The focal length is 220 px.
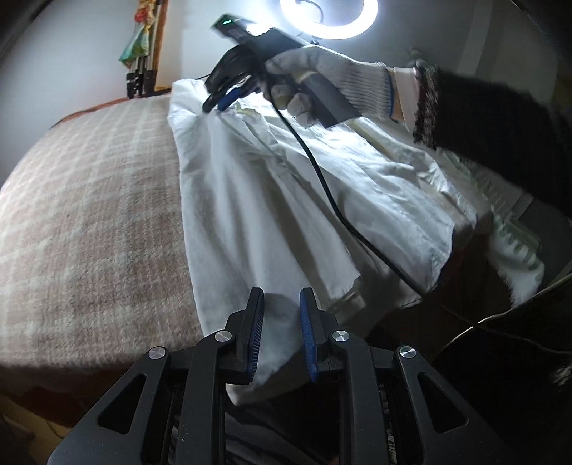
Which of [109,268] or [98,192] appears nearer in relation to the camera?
[109,268]

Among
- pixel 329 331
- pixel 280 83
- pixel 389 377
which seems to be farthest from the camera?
pixel 280 83

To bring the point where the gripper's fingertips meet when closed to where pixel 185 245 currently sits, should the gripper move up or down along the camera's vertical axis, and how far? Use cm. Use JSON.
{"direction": "up", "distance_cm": 2.9}

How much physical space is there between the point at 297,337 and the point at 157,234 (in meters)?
0.118

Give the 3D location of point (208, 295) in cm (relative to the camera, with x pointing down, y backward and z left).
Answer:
(3.4, -11.9, 4.3)

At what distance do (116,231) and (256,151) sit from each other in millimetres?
153

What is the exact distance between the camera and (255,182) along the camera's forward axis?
6.99 inches

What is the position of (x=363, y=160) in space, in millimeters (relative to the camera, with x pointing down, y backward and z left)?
(-112, -292, -117)

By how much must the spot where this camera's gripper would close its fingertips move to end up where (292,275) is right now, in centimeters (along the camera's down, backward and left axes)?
(-1.1, -0.6, -0.6)

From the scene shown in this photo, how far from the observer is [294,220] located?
16.7cm

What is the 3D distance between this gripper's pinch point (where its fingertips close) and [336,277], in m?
0.042

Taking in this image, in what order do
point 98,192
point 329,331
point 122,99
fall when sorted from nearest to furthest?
point 329,331
point 98,192
point 122,99

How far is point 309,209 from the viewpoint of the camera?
17.9cm

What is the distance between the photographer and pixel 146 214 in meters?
0.151

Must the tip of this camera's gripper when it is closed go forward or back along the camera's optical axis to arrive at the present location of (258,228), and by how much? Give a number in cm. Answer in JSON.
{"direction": "forward", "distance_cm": 2.2}

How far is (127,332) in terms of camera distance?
9.3 centimetres

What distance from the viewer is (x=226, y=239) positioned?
0.476 feet

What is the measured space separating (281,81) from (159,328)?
244mm

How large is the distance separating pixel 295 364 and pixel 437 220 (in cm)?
27.2

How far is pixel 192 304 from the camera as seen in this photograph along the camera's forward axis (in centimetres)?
11.7

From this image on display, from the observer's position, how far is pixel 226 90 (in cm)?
23.0

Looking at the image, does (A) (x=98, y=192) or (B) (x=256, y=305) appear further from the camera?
(A) (x=98, y=192)

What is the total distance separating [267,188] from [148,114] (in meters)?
0.315

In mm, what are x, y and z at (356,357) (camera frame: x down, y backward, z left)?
(41, -63, -25)

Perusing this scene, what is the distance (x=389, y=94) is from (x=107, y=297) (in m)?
0.287

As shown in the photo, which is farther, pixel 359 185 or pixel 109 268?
pixel 359 185

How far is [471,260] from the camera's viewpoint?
0.564 m
